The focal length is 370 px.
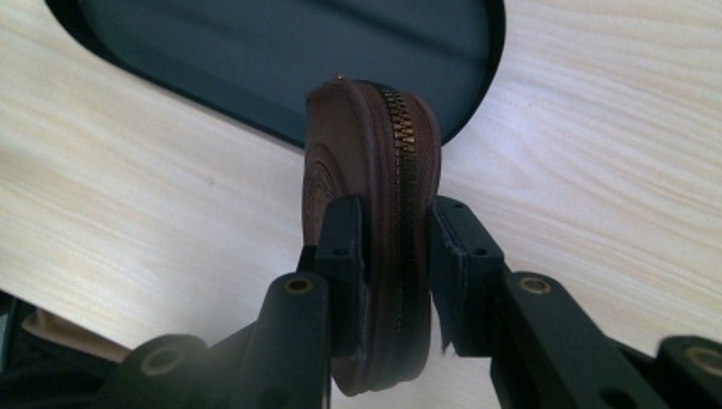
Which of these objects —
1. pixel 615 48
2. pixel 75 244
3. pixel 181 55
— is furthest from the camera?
pixel 75 244

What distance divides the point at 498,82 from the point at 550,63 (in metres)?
0.034

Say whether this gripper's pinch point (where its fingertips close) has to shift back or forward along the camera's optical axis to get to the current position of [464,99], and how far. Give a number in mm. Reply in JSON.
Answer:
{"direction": "forward", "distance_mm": 128}

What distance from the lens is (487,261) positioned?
0.245 ft

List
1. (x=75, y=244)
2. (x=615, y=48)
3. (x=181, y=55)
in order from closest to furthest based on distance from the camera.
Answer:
(x=615, y=48), (x=181, y=55), (x=75, y=244)

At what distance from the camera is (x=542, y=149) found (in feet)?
0.799

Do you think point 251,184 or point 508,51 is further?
point 251,184

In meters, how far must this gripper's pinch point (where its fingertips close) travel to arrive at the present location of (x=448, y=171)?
0.150

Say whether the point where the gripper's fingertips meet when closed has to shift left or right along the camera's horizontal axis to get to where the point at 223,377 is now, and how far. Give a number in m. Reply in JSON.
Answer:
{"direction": "left", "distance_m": 0.031}

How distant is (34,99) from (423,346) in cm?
32.0

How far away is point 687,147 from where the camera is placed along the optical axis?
0.775 ft

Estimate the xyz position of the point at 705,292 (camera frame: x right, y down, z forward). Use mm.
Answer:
(234, 60, 249)

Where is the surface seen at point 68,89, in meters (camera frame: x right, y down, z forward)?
(-0.209, -0.082, 0.263)

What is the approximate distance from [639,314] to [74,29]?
424 millimetres

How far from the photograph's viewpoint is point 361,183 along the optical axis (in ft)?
0.364

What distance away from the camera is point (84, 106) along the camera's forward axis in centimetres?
26.4

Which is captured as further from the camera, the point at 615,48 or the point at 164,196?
the point at 164,196

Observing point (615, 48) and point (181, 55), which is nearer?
point (615, 48)

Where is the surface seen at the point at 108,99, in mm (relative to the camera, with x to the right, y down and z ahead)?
(-180, -74, 262)

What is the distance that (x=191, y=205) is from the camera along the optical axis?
268mm

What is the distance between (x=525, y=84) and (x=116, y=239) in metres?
0.311

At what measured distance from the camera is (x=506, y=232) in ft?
0.833

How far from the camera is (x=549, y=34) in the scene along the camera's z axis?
0.762ft

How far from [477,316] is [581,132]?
0.701 feet

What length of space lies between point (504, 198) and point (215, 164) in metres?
0.202

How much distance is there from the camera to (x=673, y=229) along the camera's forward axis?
0.245m

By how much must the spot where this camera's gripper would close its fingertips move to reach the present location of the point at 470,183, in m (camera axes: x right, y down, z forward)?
(0.066, -0.021, 0.138)
